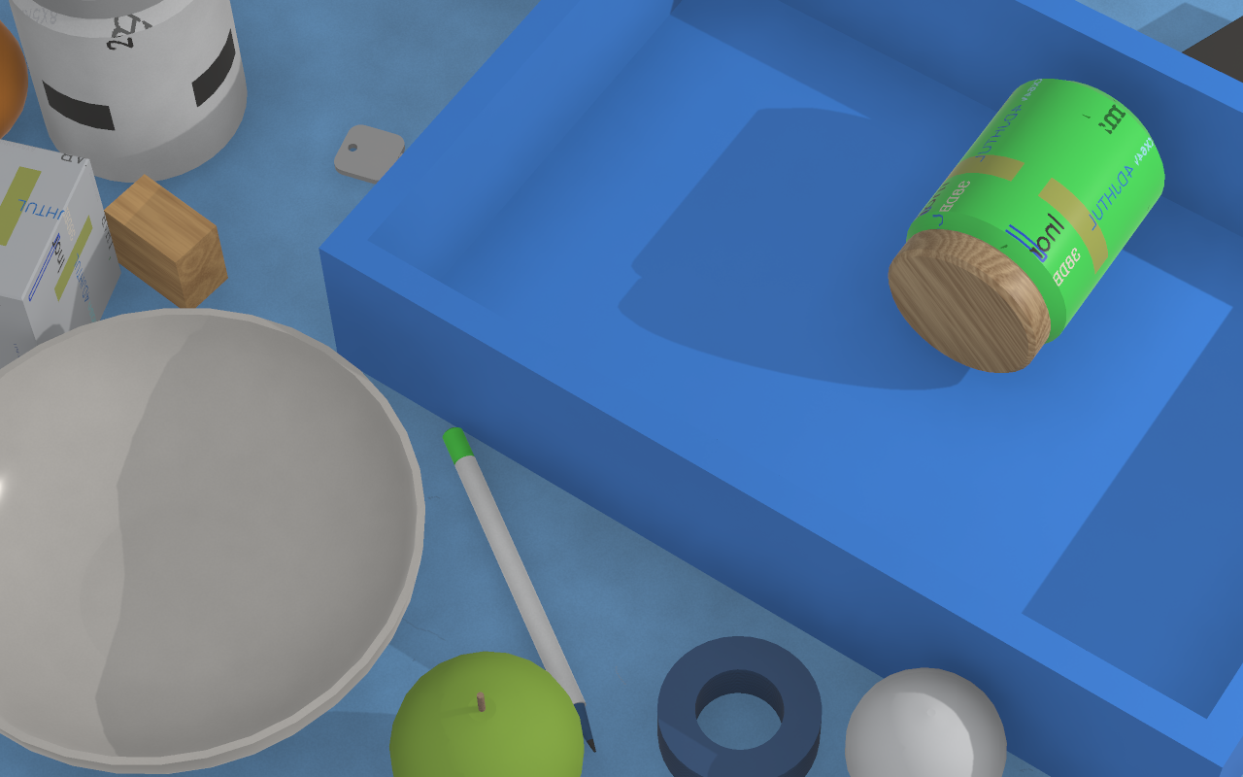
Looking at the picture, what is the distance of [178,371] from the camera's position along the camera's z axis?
1.135 metres

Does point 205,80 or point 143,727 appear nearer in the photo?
point 143,727

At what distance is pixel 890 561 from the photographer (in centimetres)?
103.1

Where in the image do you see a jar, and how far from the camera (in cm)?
(1026,224), 111.0 cm

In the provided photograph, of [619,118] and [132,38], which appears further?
[619,118]

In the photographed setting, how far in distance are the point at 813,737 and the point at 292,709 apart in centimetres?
18.7

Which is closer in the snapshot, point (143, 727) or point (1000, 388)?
point (143, 727)

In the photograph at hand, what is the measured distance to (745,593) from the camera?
3.635ft

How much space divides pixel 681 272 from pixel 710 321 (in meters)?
0.026

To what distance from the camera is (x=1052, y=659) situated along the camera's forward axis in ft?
3.313

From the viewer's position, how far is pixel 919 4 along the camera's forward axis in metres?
1.204

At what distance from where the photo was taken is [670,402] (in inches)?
45.40

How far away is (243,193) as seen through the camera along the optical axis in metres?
1.214

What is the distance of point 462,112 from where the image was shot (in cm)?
114.0

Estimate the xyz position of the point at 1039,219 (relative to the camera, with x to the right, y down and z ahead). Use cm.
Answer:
(15.7, -6.4, 111.3)

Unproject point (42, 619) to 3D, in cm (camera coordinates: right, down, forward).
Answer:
(-21.6, 8.6, 110.4)

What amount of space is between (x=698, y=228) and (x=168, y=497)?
0.239 meters
